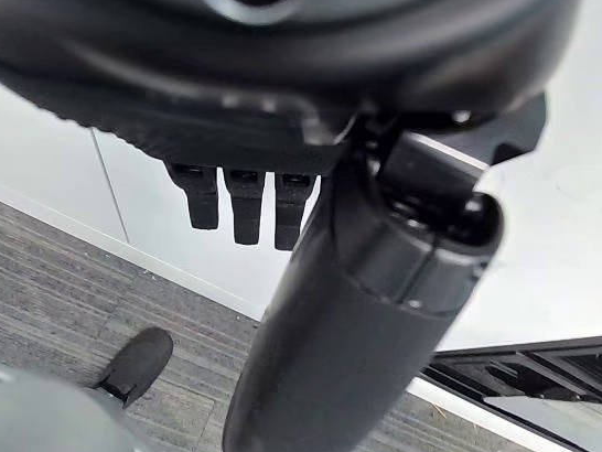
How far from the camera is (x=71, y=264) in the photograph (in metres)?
0.562

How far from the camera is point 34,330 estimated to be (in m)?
0.518

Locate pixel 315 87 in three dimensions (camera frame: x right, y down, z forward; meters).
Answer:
(0.002, -0.021, 0.052)

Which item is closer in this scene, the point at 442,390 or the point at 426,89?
the point at 426,89

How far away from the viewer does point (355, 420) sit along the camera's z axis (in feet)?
0.221

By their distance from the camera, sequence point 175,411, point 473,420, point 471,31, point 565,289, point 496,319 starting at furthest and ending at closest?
point 473,420, point 175,411, point 496,319, point 565,289, point 471,31

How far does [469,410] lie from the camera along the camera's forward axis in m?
0.695

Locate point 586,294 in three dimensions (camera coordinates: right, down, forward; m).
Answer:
(0.219, 0.053, 0.252)

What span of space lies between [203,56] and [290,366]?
0.180 ft

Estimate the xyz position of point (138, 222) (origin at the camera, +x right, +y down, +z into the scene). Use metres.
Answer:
(-0.225, -0.005, 0.464)

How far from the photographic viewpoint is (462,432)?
727 mm

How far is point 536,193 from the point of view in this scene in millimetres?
185

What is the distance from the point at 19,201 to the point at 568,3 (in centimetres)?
69.6

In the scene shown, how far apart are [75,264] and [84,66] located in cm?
63.0

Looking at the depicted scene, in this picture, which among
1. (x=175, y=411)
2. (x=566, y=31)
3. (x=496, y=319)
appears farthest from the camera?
(x=175, y=411)

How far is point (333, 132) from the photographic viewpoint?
6.1 cm

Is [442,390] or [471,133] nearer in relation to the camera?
[471,133]

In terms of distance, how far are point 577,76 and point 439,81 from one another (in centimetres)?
11.7

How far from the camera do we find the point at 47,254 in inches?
21.90

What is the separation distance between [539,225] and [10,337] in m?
0.688

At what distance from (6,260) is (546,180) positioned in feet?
2.313

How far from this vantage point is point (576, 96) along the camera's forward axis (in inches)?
5.28
